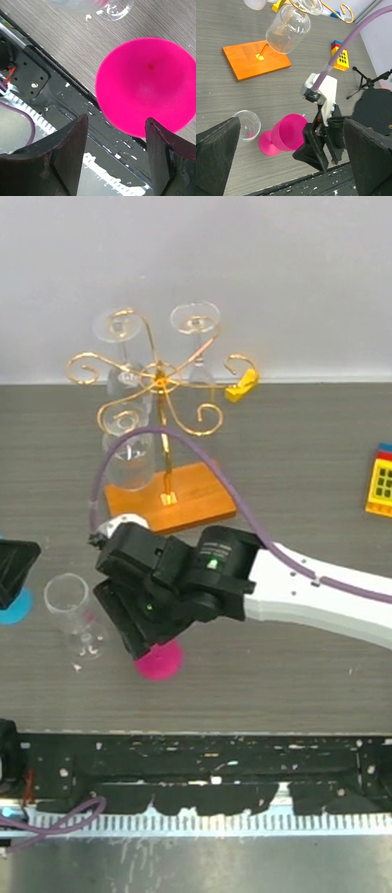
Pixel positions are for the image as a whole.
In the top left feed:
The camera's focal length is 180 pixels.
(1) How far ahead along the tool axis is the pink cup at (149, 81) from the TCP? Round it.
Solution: 3cm
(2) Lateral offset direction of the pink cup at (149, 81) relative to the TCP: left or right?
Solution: right
